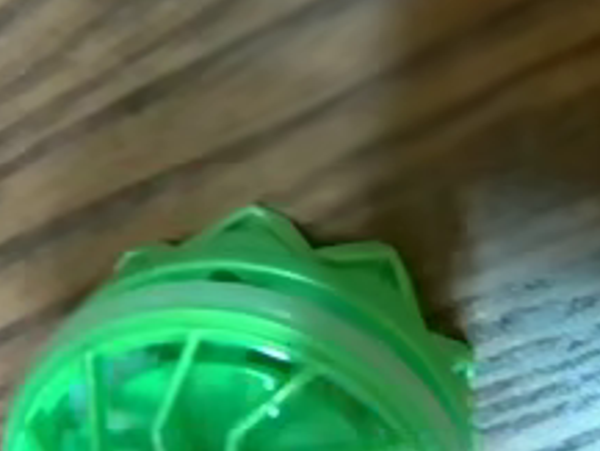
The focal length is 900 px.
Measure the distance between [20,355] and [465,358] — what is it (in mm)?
59

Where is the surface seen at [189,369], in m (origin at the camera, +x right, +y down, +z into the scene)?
(-0.011, 0.014, 0.094)

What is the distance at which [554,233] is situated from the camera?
10.1cm

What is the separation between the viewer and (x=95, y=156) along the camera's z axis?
0.359ft

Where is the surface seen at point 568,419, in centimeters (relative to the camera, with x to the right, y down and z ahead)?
(3.3, 2.4, 11.1)

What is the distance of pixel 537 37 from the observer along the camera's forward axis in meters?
0.092

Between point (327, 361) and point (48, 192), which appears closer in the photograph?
point (327, 361)

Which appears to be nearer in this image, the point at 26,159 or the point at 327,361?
the point at 327,361

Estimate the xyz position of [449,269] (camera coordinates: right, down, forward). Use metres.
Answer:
(0.018, 0.005, 0.106)

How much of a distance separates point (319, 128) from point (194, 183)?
0.67 inches

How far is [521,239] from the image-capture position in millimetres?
103

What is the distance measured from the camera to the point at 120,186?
0.362 feet

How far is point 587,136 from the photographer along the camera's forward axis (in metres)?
0.096

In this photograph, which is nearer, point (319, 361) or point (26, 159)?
point (319, 361)

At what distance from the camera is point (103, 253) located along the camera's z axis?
0.115 metres

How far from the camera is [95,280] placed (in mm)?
117

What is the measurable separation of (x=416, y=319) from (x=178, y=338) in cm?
2.8

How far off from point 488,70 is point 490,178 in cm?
1.3

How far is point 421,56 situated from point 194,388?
1.65 inches

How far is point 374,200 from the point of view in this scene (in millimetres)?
104

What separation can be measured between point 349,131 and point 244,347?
0.027m
